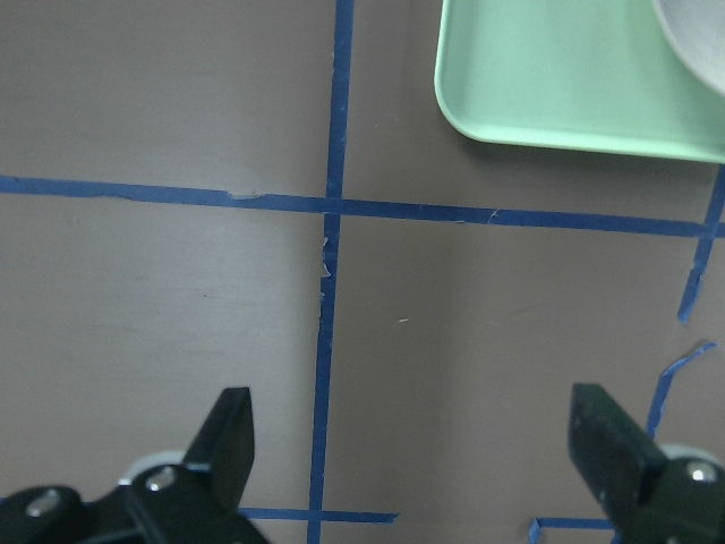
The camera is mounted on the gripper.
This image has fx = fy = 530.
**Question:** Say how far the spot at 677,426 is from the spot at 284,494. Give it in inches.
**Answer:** 11.5

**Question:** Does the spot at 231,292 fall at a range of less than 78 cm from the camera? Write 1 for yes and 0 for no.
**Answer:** 1

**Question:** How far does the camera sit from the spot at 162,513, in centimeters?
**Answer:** 8.8

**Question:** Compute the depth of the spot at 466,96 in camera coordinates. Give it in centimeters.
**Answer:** 30.4

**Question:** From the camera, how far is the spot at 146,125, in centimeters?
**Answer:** 30.4

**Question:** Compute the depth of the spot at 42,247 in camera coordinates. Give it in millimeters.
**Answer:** 324

